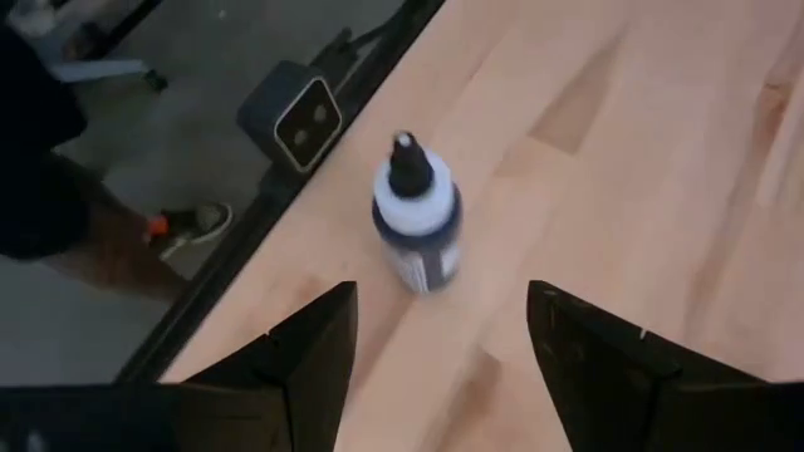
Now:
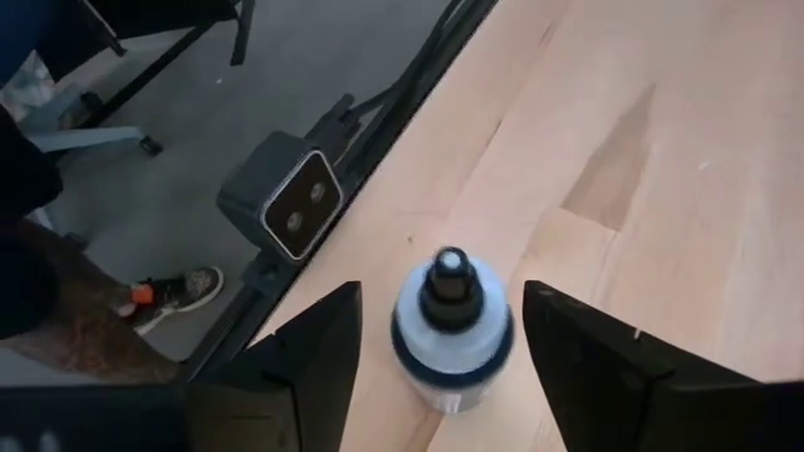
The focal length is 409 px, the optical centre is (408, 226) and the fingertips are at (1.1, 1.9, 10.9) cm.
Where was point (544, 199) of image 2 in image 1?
[515, 127]
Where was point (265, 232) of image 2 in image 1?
[276, 146]
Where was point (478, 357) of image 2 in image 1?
[432, 221]
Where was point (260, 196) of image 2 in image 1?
[272, 113]
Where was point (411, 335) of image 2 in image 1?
[383, 202]
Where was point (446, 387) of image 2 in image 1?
[410, 246]
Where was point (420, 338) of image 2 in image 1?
[389, 204]
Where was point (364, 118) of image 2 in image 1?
[362, 51]
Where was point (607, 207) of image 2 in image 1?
[567, 135]
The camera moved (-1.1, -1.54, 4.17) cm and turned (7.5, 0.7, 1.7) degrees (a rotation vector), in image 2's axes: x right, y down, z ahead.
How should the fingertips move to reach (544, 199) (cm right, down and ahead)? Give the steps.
Same point in image 1: (515, 127)
Lens distortion: small
Corrected for the turn = (515, 127) rotated by (-7.5, -0.7, -1.7) degrees = (505, 179)
Parallax in x = 505 - 544 = -39 px
Pixels from centre = 505 - 408 = 97 px
Depth = (focal length * move right - pixels from centre * move ahead) / parallax = (409 * (-1.1) - 97 * 4.17) / (-39) = (-449.9 - 404.49) / (-39) = -854.39 / (-39) = 21.9 cm
Right of the camera = (x - centre x) * depth / focal length = (544 - 408) * 21.9 / 409 = 7.3 cm
Down from the camera = (y - centre y) * depth / focal length = (199 - 226) * 21.9 / 409 = -1.4 cm
From the fingertips = (right, down, depth) - fingertips = (7.3, -1.4, 21.9) - (1.1, 1.9, 10.9) = (6.2, -3.3, 11.0) cm
Between the fingers? no
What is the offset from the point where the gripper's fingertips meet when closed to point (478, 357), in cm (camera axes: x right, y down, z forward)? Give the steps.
Same point in image 1: (432, 221)
Lens distortion: small
Corrected for the turn = (432, 221) rotated by (-7.5, -0.7, -1.7) degrees = (428, 274)
Parallax in y = 274 - 357 = -83 px
Pixels from centre = 274 - 226 = 48 px
Depth = (focal length * move down - pixels from centre * move ahead) / parallax = (409 * (-1.54) - 48 * 4.17) / (-83) = (-629.86 - 200.16) / (-83) = -830.02 / (-83) = 10.0 cm
Right of the camera = (x - centre x) * depth / focal length = (478 - 408) * 10.0 / 409 = 1.7 cm
Down from the camera = (y - centre y) * depth / focal length = (357 - 226) * 10.0 / 409 = 3.2 cm
From the fingertips = (right, down, depth) - fingertips = (1.7, 3.2, 10.0) - (1.1, 1.9, 10.9) = (0.6, 1.3, -0.9) cm
Between the fingers? yes
